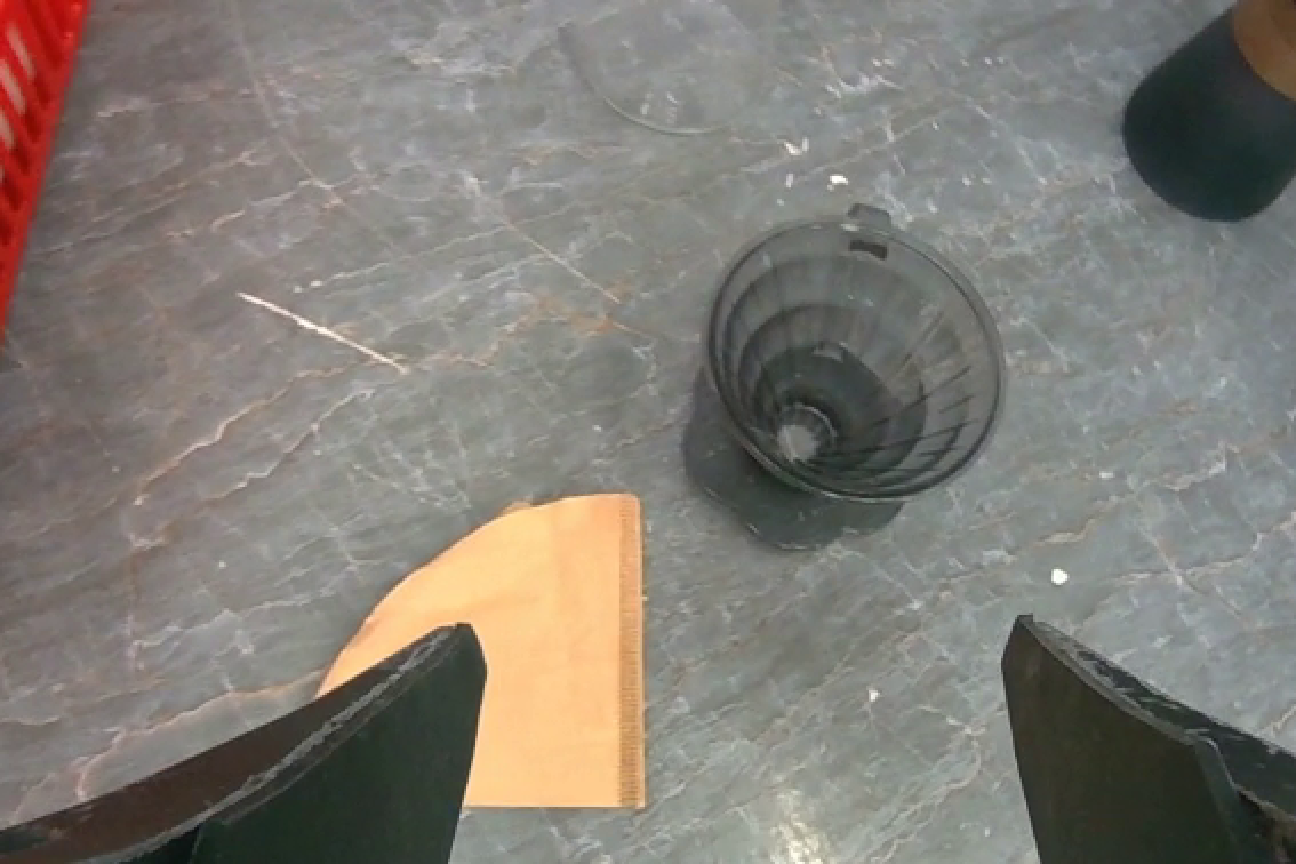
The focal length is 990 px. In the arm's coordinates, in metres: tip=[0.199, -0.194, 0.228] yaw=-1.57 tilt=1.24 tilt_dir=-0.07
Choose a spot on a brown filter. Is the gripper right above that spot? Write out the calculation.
Brown filter: pixel (538, 641)
Where the gripper would land: (615, 790)
Gap right in the picture: about -0.030 m
Gap up in the picture: about 0.051 m
Picture right, in the arm's axes = (cos(yaw), sin(yaw)) = (cos(-1.57), sin(-1.57)) = (0.001, -1.000)
Picture up, in the arm's axes = (-sin(yaw), cos(yaw)) = (1.000, 0.001)
Move = gap right * picture right + gap up * picture up = -0.030 * (0.001, -1.000) + 0.051 * (1.000, 0.001) = (0.051, 0.030) m
New position = tip + move = (0.199, -0.194) + (0.051, 0.030) = (0.250, -0.164) m
Length of the move = sqrt(0.051^2 + 0.030^2) = 0.059 m
Lined up (within 0.02 m)? 0.059 >= 0.02, so no
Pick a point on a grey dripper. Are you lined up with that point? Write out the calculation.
Grey dripper: pixel (858, 355)
Where the gripper would land: (615, 790)
Gap right in the picture: about 0.081 m
Gap up in the picture: about 0.160 m
Picture right, in the arm's axes = (cos(yaw), sin(yaw)) = (cos(-1.57), sin(-1.57)) = (0.001, -1.000)
Picture up, in the arm's axes = (-sin(yaw), cos(yaw)) = (1.000, 0.001)
Move = gap right * picture right + gap up * picture up = 0.081 * (0.001, -1.000) + 0.160 * (1.000, 0.001) = (0.160, -0.081) m
New position = tip + move = (0.199, -0.194) + (0.160, -0.081) = (0.359, -0.275) m
Length of the move = sqrt(0.160^2 + (-0.081)^2) = 0.179 m
Lined up (within 0.02 m)? 0.179 >= 0.02, so no
